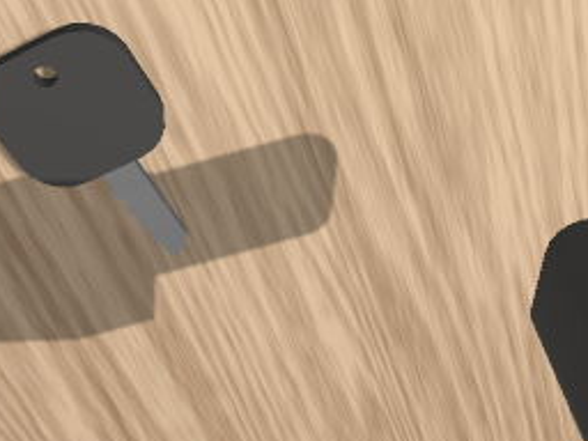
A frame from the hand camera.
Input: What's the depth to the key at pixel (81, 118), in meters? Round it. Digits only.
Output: 0.16
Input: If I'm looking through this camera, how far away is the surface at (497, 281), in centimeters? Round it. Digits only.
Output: 20
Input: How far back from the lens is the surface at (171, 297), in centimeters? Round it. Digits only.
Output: 19
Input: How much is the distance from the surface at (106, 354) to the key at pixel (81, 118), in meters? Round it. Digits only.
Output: 0.06
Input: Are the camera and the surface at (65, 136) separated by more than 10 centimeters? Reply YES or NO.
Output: YES
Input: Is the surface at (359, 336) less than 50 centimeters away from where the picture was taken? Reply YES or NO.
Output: YES
